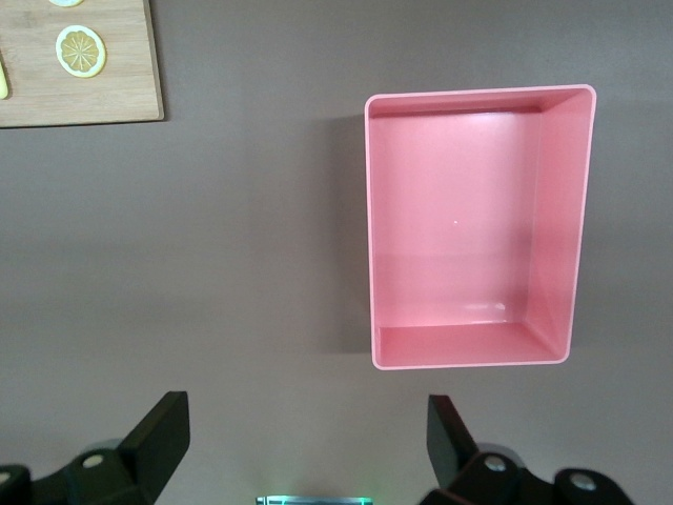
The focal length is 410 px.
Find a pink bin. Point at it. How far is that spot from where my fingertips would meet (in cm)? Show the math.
Where the fingertips would meet: at (312, 402), depth ≈ 16.4 cm
Pink bin: at (477, 173), depth ≈ 53.8 cm
Forward = object depth − fingertip depth = 53.8 − 16.4 = 37.4 cm
Right of the fingertips ≈ 19.5 cm
Down from the fingertips ≈ -16.7 cm
Distance = √(forward² + right² + down²) = √(37.4² + 19.5² + (-16.7)²) = 45.4 cm
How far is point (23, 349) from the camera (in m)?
0.614
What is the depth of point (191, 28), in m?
0.501
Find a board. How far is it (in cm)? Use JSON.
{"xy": [47, 97], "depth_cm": 51.2}
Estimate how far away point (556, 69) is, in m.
0.504
